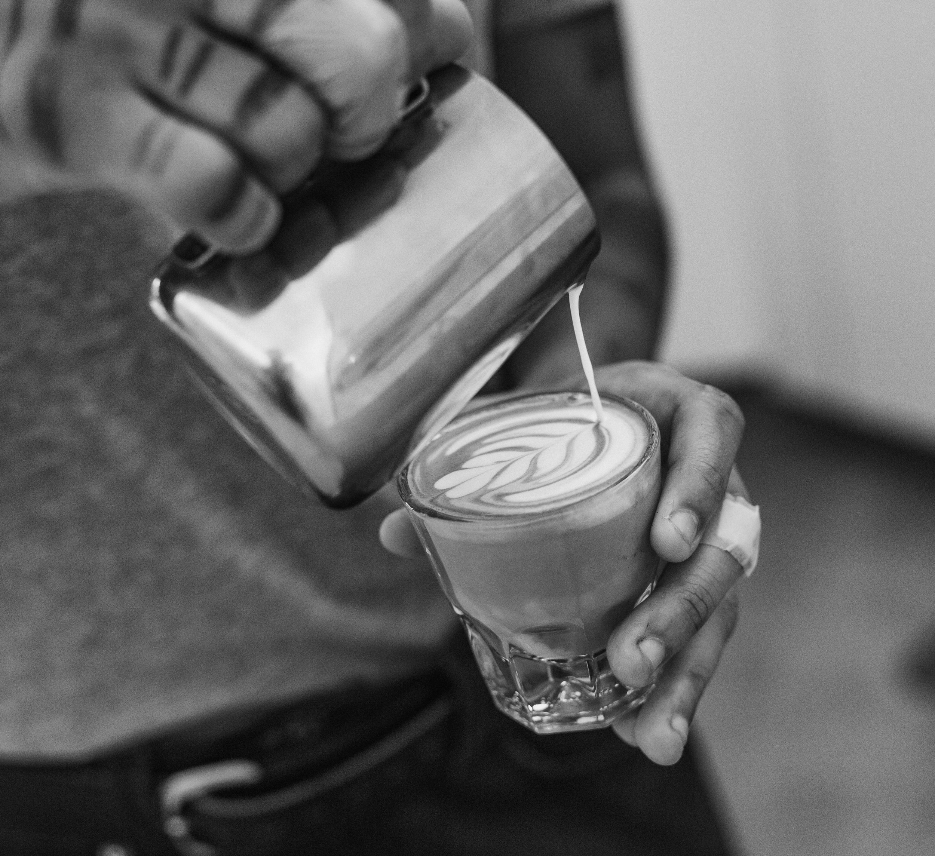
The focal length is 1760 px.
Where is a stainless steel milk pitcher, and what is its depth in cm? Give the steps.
Position in the image: (383, 290)
Edges: (230, 420), (552, 148)
Size in the image = √((552 − 230)² + (420 − 148)²) = 422 px
Actual size ≈ 10.6 cm
Depth = focal length × actual size / size in the image = 1760 × 10.6 / 422 = 44.2 cm
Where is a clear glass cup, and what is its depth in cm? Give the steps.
Position in the image: (547, 577)
Edges: (530, 395), (561, 729)
Size in the image = √((561 − 530)² + (729 − 395)²) = 335 px
Actual size ≈ 9.7 cm
Depth = focal length × actual size / size in the image = 1760 × 9.7 / 335 = 51.0 cm
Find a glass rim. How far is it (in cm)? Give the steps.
Position in the image: (550, 511)
Edges: (404, 504), (658, 427)
Size in the image = √((658 − 404)² + (504 − 427)²) = 265 px
Actual size ≈ 7.6 cm
Depth = focal length × actual size / size in the image = 1760 × 7.6 / 265 = 50.5 cm
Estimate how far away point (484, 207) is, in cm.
45.1
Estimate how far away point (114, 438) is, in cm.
58.3
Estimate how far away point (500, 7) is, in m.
0.686
